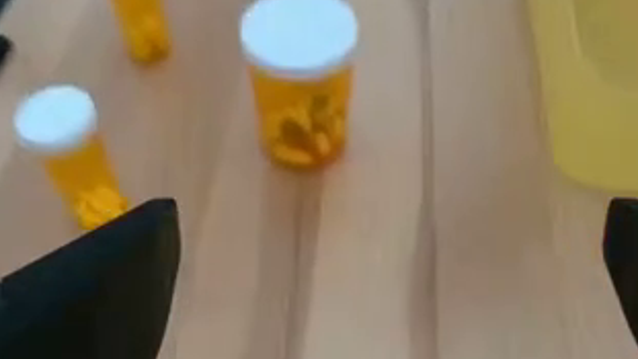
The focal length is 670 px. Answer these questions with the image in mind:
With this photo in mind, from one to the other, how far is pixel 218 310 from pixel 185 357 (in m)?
0.020

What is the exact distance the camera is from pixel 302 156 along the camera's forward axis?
0.928 feet

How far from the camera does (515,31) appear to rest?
339mm

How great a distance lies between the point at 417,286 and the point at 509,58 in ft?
0.445

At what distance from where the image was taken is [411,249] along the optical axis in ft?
0.876

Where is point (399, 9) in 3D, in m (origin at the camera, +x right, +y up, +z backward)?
(0.043, 0.092, -0.351)

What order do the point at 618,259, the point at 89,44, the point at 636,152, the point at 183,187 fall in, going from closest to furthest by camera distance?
the point at 618,259 < the point at 636,152 < the point at 183,187 < the point at 89,44

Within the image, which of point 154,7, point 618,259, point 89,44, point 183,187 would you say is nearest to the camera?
point 618,259

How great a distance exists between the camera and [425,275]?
260 millimetres

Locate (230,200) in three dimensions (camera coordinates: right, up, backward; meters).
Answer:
(-0.037, -0.008, -0.281)

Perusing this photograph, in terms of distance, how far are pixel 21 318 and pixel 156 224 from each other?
0.031 metres

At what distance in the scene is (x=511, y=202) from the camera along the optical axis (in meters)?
0.278

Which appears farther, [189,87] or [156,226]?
[189,87]

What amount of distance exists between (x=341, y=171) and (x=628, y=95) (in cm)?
11.9

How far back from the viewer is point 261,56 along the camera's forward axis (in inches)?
9.39

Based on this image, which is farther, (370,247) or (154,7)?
(154,7)

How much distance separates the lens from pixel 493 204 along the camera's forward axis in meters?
0.279

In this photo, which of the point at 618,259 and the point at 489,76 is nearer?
the point at 618,259

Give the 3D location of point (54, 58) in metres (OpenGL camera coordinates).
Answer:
(-0.133, 0.061, -0.331)

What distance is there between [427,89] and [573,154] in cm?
7.7

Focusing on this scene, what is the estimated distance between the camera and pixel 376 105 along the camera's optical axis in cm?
31.0

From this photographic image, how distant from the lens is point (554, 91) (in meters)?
0.283

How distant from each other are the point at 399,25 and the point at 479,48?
43 millimetres
